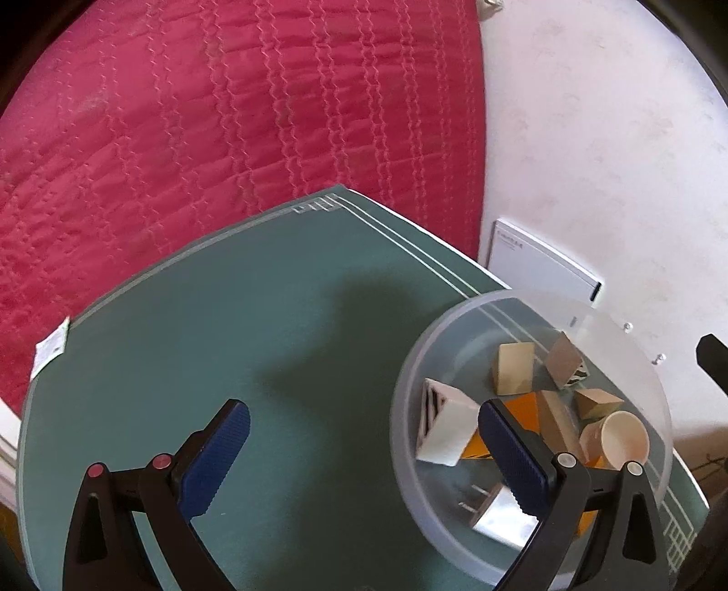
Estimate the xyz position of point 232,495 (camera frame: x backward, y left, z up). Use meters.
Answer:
(-0.151, 0.093, -0.121)

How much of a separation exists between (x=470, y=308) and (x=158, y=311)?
1.225 ft

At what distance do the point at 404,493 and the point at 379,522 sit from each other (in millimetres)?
38

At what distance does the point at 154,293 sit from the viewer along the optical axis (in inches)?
13.18

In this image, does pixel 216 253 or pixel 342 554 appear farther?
pixel 216 253

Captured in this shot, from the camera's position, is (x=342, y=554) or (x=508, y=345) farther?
(x=508, y=345)

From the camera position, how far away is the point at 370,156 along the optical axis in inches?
21.44

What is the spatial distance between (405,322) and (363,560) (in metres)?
0.193

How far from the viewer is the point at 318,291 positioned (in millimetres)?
291

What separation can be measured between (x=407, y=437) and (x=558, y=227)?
0.786 m

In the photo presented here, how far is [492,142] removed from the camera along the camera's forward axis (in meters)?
0.669

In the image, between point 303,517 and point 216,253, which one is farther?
point 216,253

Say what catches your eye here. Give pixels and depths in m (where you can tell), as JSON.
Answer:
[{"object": "paper tag", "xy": [50, 348]}, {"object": "red quilted mattress", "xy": [228, 114], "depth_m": 0.354}, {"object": "white plug", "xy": [497, 518], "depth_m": 0.112}, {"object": "wooden cube", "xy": [513, 368], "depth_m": 0.186}, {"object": "cream cup", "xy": [620, 439]}, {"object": "green table", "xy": [228, 318], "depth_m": 0.276}]

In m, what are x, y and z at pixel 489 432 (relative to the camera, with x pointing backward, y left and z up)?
(-0.096, -0.047, -0.043)

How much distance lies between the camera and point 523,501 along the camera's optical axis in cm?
6.4

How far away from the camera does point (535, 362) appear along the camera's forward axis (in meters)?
0.202

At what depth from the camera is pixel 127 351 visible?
0.843ft

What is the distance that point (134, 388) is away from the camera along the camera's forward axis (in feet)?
0.717
